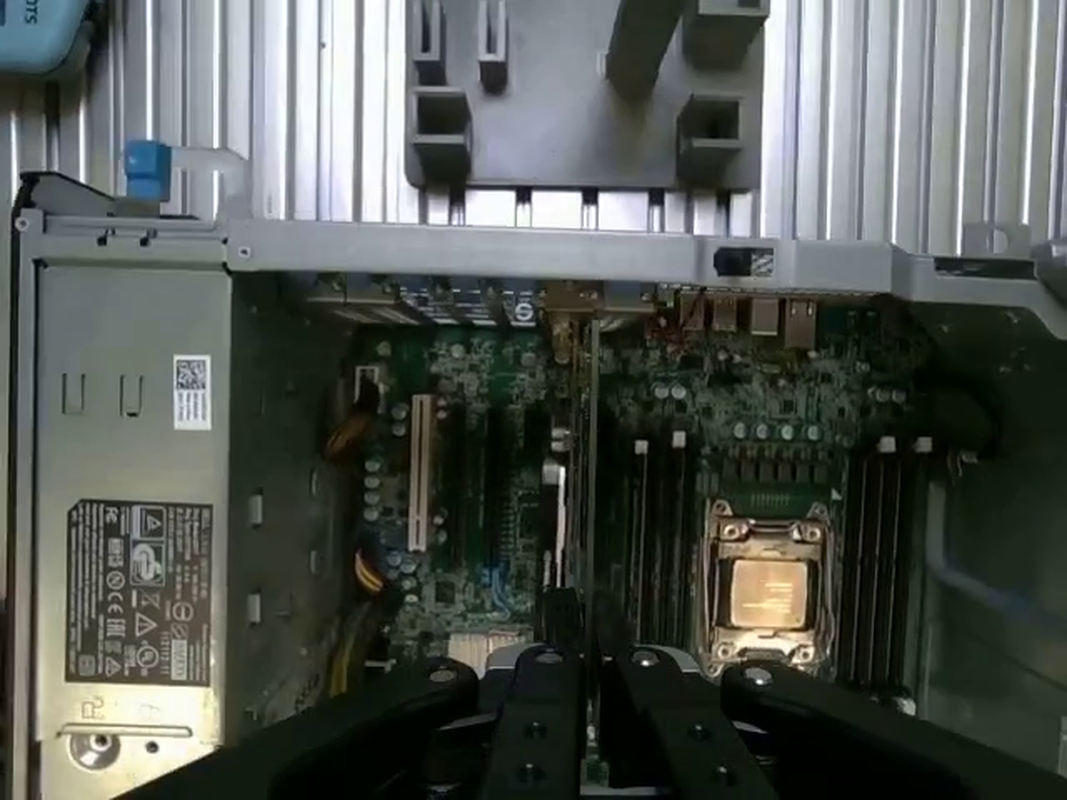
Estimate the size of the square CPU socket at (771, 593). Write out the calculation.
Physical size ~ 4.5 cm
Endpoints: (729, 592), (807, 595)
Size in pixels = sqrt((807 - 729)**2 + (595 - 592)**2) = 78 px
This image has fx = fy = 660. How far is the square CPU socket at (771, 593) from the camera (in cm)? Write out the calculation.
Distance from the camera = focal length * physical size / size in pixels = 660 * 4.5 / 78 = 38.1 cm
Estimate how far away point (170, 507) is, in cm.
22.5
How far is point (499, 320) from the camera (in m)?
0.346
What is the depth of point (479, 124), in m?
0.379
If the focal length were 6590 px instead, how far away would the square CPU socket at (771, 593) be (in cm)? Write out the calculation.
Distance from the camera = focal length * physical size / size in pixels = 6590 * 4.5 / 78 = 380.2 cm
